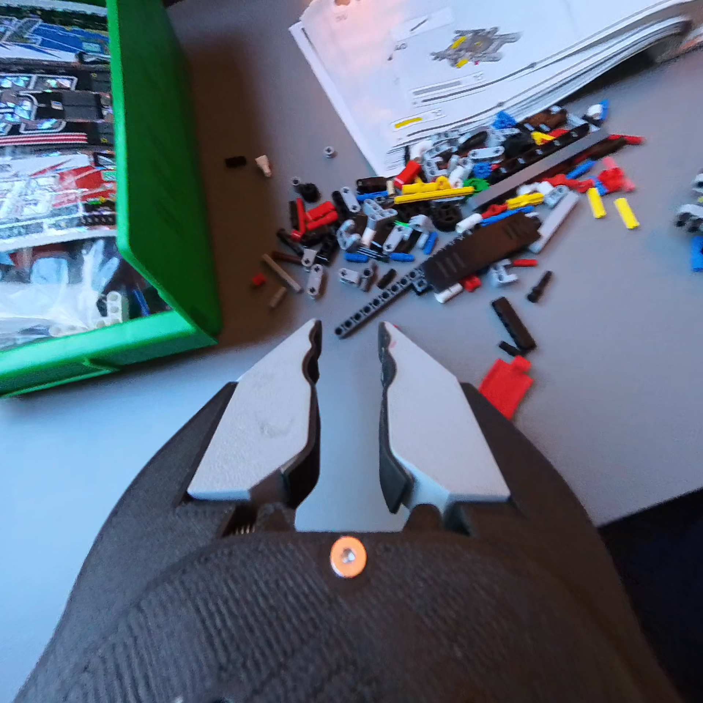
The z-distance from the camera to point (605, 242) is 208 millimeters.
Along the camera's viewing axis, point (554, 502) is 62 millimeters out.
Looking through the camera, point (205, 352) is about 206 millimeters away.
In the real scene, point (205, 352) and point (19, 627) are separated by 190 millimeters, point to point.
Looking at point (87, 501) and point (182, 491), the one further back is point (87, 501).
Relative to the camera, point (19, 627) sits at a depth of 174 millimeters.
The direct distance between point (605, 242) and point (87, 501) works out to 388 millimeters.
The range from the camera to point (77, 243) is 178 millimeters.
